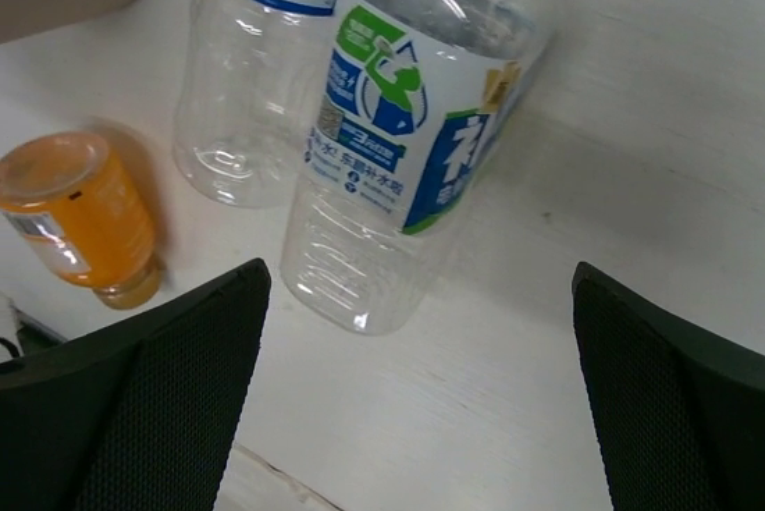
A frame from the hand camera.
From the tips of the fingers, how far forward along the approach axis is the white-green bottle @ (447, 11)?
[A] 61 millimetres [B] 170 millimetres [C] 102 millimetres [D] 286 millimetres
A
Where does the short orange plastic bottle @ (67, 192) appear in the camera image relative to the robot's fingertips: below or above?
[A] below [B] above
B
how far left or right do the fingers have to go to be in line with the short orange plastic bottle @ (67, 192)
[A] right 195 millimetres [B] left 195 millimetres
B
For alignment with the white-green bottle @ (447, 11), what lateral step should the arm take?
right 7 millimetres
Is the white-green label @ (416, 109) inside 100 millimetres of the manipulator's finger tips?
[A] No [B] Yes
B
